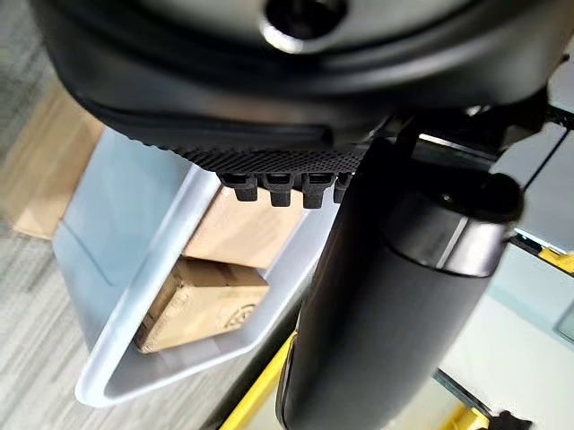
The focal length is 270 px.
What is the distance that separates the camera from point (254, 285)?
0.544m

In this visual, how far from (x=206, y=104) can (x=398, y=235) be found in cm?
4.2

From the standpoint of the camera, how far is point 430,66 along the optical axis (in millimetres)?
42

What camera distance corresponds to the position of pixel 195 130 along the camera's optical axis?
5.6cm

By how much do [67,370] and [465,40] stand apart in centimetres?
124.2

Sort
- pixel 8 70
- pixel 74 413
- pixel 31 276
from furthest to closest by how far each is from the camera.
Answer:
pixel 74 413 → pixel 31 276 → pixel 8 70

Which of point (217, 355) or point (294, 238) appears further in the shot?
point (294, 238)

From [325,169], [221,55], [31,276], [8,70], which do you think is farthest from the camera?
[31,276]

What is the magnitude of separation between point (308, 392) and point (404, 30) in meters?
0.077

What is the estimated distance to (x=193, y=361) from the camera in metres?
0.493

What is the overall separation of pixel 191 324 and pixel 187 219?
10.18 inches

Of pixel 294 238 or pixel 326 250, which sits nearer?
pixel 326 250

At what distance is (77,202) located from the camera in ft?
1.466

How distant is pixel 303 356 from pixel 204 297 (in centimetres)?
42.2

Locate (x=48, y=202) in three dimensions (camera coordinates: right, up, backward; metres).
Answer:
(-0.417, 0.039, -0.450)

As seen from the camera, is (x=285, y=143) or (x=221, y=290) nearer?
(x=285, y=143)

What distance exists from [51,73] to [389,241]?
2.353 ft

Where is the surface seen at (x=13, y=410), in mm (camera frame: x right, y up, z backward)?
(-876, -565, -795)

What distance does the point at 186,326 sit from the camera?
0.461m

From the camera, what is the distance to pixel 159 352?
45.6 centimetres

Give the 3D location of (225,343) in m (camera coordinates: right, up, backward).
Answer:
(-0.159, -0.251, -0.578)

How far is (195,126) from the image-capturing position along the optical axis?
0.182ft

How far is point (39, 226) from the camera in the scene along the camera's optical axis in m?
0.455
